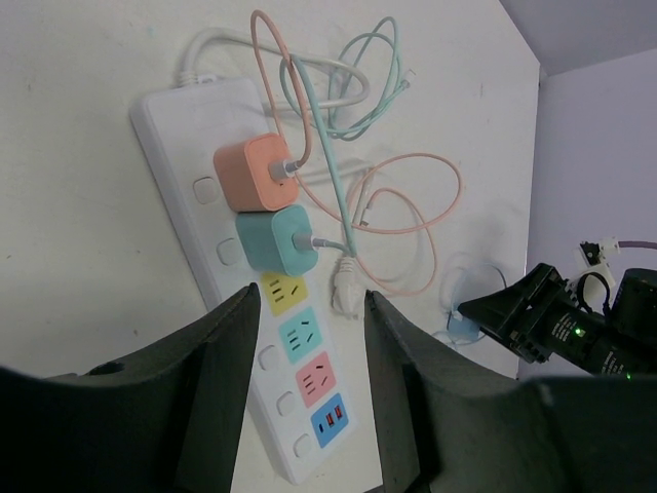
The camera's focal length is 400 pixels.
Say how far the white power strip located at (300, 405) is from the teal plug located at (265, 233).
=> 14.8 cm.
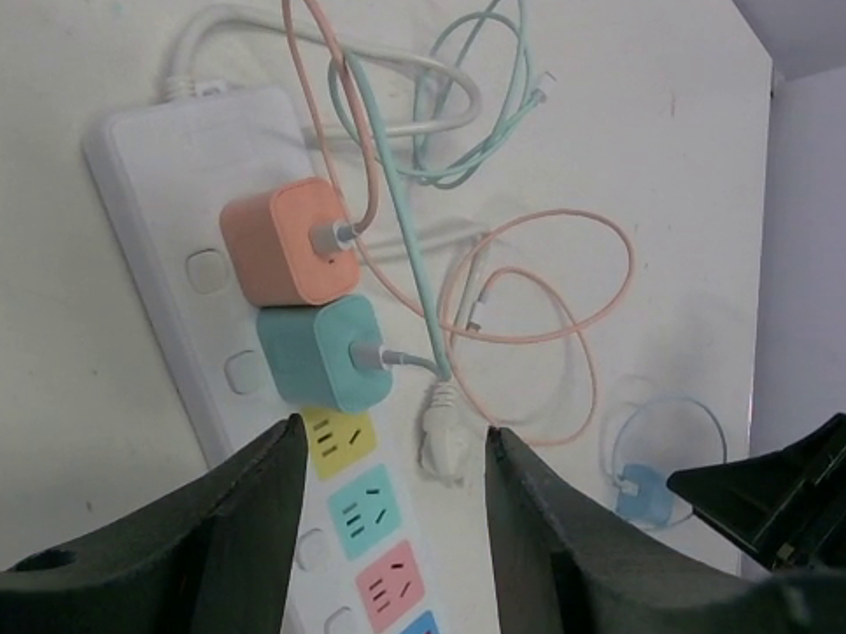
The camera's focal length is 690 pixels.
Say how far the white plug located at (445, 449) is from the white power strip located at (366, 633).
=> 10.1 cm.
